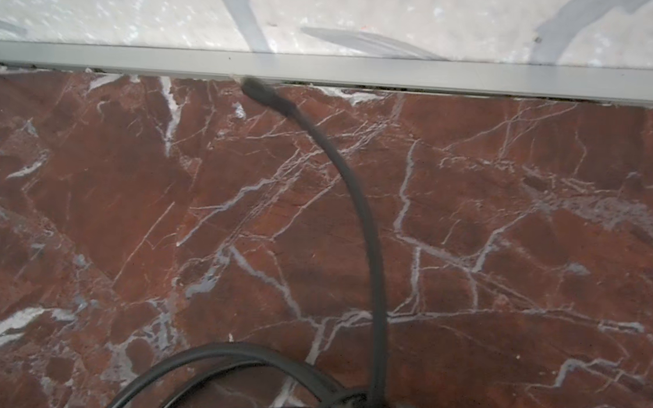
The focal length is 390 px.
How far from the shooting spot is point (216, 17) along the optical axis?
11.72 inches

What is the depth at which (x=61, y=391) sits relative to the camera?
0.826 ft

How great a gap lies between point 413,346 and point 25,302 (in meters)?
0.256

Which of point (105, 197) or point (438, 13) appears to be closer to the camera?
point (438, 13)

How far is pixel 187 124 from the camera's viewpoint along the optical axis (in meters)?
0.290

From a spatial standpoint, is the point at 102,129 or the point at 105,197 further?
the point at 102,129

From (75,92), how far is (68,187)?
0.264 feet

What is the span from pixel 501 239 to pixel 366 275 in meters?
0.073

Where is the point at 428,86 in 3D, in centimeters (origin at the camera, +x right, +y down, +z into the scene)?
(6.5, -7.0, 24.4)

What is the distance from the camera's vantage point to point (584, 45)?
0.217m

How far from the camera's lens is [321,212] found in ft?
0.768

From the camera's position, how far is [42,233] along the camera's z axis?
299 millimetres

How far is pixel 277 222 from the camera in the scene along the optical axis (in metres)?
0.241

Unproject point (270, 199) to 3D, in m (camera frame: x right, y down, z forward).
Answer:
(-0.033, -0.002, 0.248)

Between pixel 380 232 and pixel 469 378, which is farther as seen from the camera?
pixel 380 232

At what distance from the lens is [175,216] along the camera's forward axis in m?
0.267

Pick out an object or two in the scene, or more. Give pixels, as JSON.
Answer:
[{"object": "cable", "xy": [372, 238]}]

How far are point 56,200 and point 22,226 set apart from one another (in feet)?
0.098
